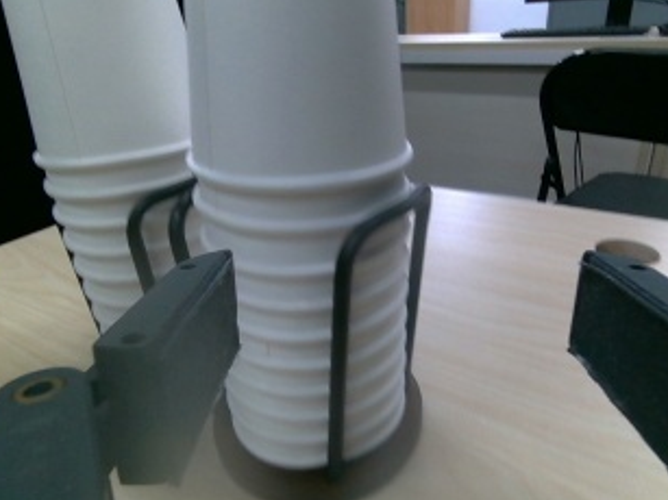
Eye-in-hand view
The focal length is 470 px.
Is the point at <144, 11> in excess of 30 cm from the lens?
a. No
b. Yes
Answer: a
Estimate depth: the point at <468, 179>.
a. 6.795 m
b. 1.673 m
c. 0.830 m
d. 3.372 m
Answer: b
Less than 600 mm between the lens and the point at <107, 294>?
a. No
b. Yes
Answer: b
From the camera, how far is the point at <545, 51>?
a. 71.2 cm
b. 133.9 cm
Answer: b
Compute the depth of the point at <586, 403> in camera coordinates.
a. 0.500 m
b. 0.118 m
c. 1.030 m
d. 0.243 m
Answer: d
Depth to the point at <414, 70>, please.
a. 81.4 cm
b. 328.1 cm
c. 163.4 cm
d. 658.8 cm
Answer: c
